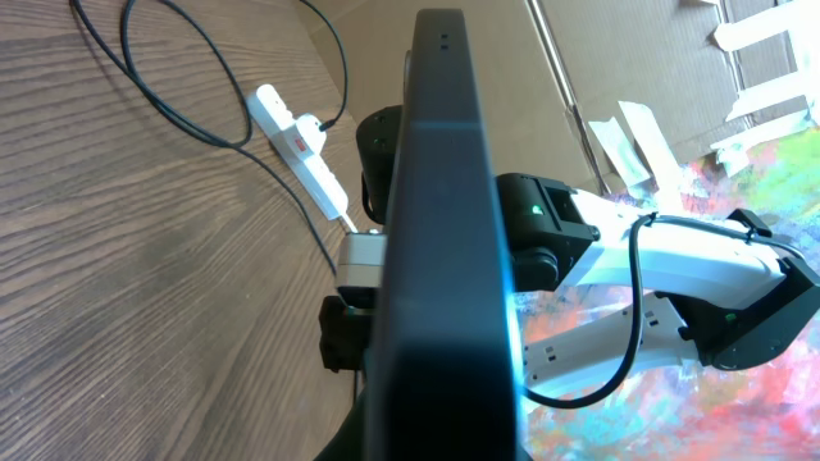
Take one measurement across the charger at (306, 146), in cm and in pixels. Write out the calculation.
Physical size ≈ 20.2 cm
Endpoints: (261, 85), (348, 203)
Size in the image = √((348 - 261)² + (203 - 85)²) = 147 px
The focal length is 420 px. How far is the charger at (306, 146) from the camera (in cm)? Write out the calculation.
Distance = focal length × physical size / size in the image = 420 × 20.2 / 147 = 57.7 cm
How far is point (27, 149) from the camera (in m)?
0.267
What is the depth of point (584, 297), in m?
1.044
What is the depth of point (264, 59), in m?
0.633
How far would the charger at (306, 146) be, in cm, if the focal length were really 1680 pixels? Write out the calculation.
Distance = focal length × physical size / size in the image = 1680 × 20.2 / 147 = 230.9 cm
